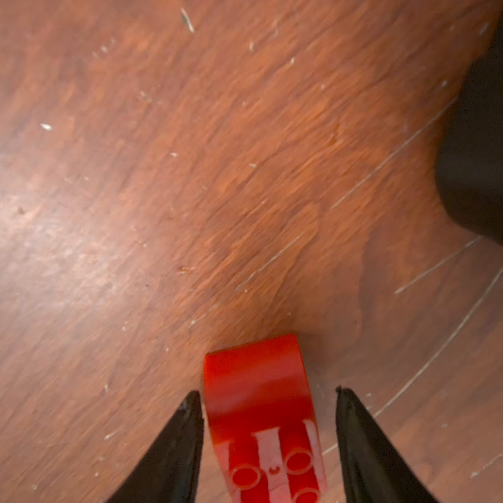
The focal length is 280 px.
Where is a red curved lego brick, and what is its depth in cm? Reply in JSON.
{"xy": [260, 409], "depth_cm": 8.3}
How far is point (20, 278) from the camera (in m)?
0.083
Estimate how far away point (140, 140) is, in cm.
7.6
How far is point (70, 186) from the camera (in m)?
0.078
